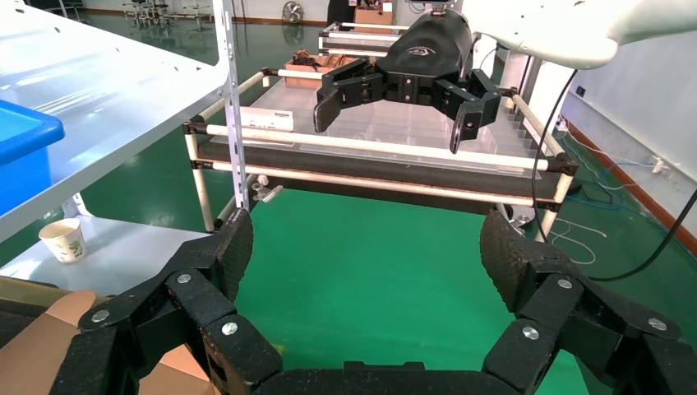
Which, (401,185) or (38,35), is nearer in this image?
(38,35)

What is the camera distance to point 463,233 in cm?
74.3

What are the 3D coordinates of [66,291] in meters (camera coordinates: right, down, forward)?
(-0.527, 0.167, 0.659)

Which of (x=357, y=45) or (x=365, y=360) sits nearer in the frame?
(x=365, y=360)

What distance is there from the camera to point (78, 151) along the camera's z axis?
1.314 feet

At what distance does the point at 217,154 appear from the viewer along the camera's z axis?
1.054 metres

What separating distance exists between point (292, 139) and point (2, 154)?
76.2 cm

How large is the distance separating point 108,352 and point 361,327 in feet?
1.613

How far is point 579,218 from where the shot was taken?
212.2cm

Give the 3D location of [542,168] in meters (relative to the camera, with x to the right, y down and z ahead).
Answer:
(0.488, -0.085, 0.897)

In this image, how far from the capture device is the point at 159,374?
0.407m

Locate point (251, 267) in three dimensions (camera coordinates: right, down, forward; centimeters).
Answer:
(-17.2, 11.5, 63.1)

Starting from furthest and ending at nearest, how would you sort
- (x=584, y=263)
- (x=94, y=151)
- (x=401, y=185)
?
(x=584, y=263)
(x=401, y=185)
(x=94, y=151)

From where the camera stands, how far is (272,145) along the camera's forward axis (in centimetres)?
105.8

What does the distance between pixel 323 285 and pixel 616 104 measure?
2914 mm

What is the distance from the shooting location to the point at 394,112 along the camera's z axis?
1286 millimetres

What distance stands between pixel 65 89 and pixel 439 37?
522mm

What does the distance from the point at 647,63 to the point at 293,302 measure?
9.520 ft

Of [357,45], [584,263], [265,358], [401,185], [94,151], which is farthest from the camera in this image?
[357,45]

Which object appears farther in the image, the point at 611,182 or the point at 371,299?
the point at 611,182

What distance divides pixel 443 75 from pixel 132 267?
74.2 cm

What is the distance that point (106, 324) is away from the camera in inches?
3.50

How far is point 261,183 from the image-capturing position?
107.7 cm
